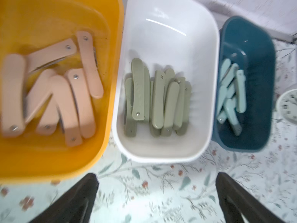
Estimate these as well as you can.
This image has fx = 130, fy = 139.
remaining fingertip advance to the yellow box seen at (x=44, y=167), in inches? About 1.6 inches.
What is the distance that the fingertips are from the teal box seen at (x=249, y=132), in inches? 12.0 inches.
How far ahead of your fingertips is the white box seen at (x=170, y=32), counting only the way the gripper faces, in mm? I'd say 215 millimeters.
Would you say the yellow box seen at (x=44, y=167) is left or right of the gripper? Pretty sure it's left.
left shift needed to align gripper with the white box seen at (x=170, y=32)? no
